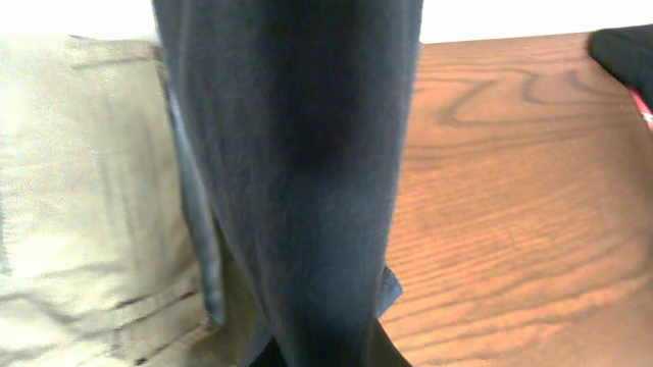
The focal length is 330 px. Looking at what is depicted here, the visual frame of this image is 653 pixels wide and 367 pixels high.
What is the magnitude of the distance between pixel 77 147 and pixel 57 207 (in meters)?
0.040

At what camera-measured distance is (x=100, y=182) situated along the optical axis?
21.1 centimetres

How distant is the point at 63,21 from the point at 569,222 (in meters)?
0.514

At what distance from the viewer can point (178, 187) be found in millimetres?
224

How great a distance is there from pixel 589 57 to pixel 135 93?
59.5cm

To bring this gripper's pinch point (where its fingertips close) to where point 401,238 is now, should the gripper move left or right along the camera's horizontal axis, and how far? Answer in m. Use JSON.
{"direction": "right", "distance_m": 0.072}

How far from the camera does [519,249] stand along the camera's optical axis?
351 millimetres

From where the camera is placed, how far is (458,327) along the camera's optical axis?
30.7 cm

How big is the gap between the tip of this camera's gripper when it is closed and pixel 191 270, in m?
0.157

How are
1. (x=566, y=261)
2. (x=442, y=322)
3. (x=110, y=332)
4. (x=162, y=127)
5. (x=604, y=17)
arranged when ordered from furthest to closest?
(x=604, y=17) → (x=566, y=261) → (x=442, y=322) → (x=162, y=127) → (x=110, y=332)

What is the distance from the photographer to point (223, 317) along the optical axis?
222 millimetres

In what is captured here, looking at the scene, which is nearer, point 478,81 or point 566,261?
point 566,261

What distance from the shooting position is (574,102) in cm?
44.7

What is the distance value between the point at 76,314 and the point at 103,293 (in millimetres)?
18

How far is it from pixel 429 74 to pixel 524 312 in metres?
0.280

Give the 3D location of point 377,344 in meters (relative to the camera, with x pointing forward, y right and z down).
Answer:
(0.062, 0.009, 0.030)

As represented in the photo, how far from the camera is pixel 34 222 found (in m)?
0.200

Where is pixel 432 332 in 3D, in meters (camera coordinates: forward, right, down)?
(0.300, 0.094, 0.135)

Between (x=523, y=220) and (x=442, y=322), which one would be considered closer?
(x=442, y=322)

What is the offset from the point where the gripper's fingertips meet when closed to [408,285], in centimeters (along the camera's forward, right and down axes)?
(21.3, 7.5, 6.1)

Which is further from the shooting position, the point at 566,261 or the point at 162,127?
the point at 566,261

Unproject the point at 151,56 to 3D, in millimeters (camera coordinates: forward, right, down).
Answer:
(237, -128, -92)

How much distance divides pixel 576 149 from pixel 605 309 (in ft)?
0.632

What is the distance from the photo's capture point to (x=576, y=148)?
420 mm

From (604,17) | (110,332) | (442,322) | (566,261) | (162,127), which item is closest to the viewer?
(110,332)

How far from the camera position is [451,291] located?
31.7cm

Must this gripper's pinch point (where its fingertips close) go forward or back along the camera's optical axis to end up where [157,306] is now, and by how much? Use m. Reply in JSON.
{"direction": "forward", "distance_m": 0.115}
